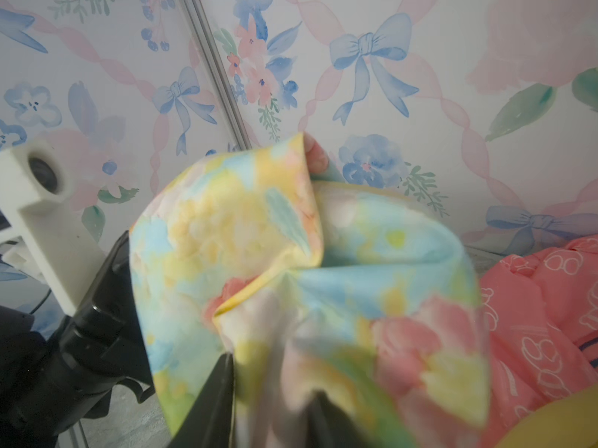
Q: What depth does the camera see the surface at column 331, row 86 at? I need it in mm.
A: 534 mm.
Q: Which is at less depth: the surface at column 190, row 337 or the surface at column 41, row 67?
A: The surface at column 190, row 337.
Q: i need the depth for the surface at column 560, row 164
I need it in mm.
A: 425 mm.
